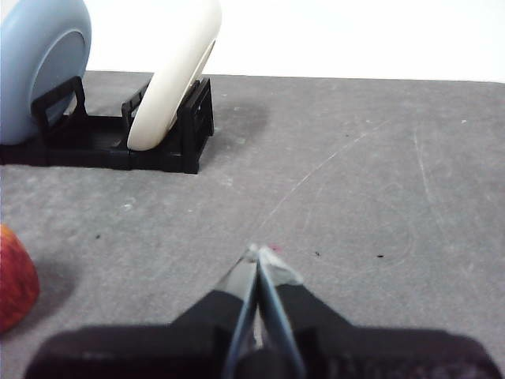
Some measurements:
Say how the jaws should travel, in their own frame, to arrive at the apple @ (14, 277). 15.6 cm to the left; 6.4 cm down; 7.8 cm forward
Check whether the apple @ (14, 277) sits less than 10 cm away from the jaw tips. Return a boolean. False
